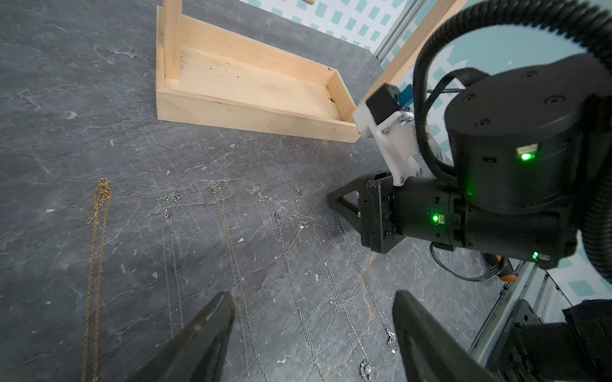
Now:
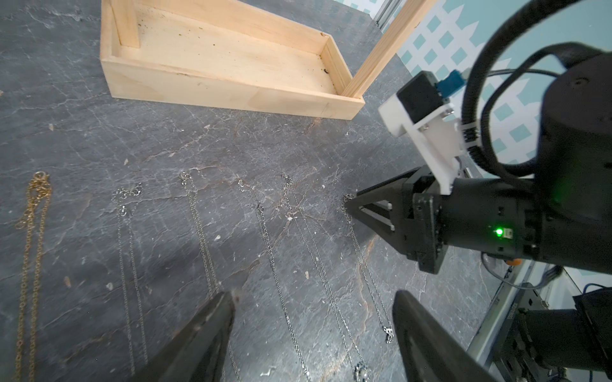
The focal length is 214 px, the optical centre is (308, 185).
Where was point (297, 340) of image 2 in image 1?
[309, 334]
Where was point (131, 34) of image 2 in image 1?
[174, 68]
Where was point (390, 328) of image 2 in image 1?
[392, 332]
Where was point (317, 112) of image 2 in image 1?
[325, 136]
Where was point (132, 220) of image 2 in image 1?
[173, 221]
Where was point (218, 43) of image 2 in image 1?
[241, 75]
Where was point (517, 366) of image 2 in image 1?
[513, 377]
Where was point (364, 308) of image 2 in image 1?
[367, 311]
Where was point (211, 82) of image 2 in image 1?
[239, 109]
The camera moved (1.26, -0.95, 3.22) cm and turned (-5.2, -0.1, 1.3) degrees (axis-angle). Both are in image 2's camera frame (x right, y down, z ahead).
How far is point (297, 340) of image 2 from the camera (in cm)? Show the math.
Same point in image 1: (309, 334)
Lens distortion: small, but non-square pixels can throw off triangulation
Depth ≈ 17.9 cm
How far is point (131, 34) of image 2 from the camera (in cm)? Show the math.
Same point in image 1: (174, 68)
Lens distortion: small, but non-square pixels can throw off triangulation
Depth ≈ 21.7 cm
